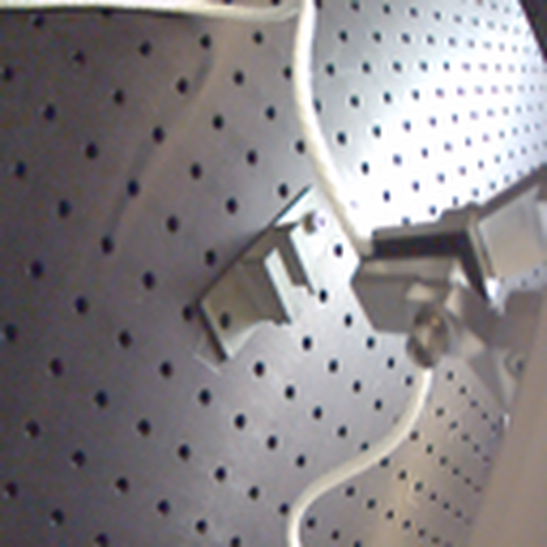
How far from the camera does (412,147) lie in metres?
0.33

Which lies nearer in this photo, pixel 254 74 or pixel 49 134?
pixel 49 134

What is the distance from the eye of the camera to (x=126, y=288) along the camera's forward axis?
20.6 centimetres

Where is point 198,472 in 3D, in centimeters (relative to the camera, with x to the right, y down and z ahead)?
(-4.2, 7.8, 22.8)

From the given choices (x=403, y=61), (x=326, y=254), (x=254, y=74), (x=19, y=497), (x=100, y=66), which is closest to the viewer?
(x=19, y=497)

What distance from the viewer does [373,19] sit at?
30.3 centimetres

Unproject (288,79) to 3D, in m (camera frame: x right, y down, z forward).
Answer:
(0.007, -0.092, 0.267)

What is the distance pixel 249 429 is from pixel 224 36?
0.542ft

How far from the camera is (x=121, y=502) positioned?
0.20 m

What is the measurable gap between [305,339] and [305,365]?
0.01 m

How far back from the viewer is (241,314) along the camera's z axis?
0.24 m

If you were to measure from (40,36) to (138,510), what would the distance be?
18.0 cm

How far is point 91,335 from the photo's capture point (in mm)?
197

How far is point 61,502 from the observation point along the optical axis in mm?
186

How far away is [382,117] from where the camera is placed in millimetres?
306

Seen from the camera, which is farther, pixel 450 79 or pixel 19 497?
pixel 450 79

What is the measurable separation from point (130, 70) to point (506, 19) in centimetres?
42.4

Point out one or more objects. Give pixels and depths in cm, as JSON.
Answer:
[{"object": "metal bracket fixture", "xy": [267, 279], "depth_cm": 22.4}]
